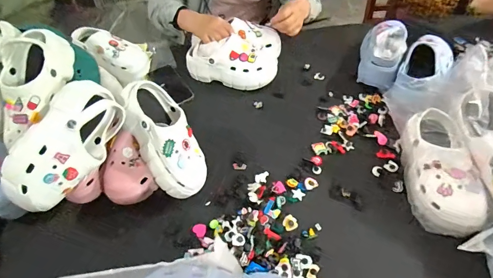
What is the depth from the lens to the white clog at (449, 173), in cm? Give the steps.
Edge pixels: (413, 114), (464, 237)
Real span parallel to the image plane: about 25.9 cm
Span in the image = sqrt((464 - 413)^2 + (237 - 114)^2) = 133 px
Focal length: about 330 px
Depth = focal length * real span / span in the image = 330 * 25.9 / 133 = 64.3 cm
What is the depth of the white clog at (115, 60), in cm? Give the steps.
Edge pixels: (83, 27), (144, 79)
Real span parallel to the image plane: about 22.5 cm
Span in the image = sqrt((144 - 83)^2 + (79 - 27)^2) = 80 px
Depth = focal length * real span / span in the image = 330 * 22.5 / 80 = 92.8 cm
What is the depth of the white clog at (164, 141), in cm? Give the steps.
Edge pixels: (132, 82), (196, 193)
Real span parallel to the image plane: about 25.9 cm
Span in the image = sqrt((196 - 132)^2 + (193 - 82)^2) = 128 px
Depth = focal length * real span / span in the image = 330 * 25.9 / 128 = 66.8 cm
